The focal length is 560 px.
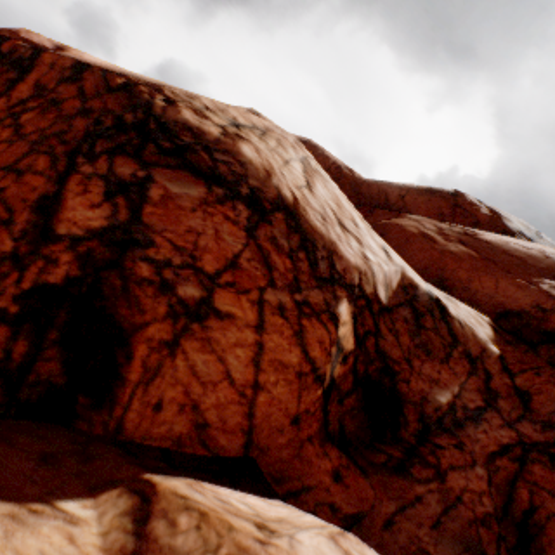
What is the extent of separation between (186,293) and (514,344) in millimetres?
8863

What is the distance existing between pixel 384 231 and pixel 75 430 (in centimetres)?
1381

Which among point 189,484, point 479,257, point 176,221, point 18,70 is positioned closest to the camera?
point 189,484

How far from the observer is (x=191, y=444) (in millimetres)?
8562

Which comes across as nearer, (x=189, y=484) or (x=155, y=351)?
(x=189, y=484)

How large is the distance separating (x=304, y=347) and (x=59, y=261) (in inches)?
153

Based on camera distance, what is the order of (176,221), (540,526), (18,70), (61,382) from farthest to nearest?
(540,526) > (18,70) > (176,221) > (61,382)

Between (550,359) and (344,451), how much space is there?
6393 mm

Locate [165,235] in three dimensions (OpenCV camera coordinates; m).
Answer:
(-1.67, -0.68, 8.53)

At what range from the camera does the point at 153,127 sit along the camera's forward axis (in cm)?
912

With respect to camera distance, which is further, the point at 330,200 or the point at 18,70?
the point at 330,200

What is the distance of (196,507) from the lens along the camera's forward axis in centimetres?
674

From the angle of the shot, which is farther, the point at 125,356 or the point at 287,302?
the point at 287,302

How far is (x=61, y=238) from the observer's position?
8.03 m

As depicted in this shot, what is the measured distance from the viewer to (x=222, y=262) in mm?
8829

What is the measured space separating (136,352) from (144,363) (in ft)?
0.64

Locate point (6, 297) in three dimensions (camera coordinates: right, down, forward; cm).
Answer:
(-358, 22, 772)

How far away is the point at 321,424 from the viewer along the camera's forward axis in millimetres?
9706

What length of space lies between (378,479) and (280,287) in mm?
3891

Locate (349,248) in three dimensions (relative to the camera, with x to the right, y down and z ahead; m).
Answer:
(1.37, -0.57, 10.32)

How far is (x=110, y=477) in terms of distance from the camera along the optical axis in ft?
23.6

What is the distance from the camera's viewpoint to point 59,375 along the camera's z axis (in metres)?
8.06

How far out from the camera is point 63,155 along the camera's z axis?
850 centimetres
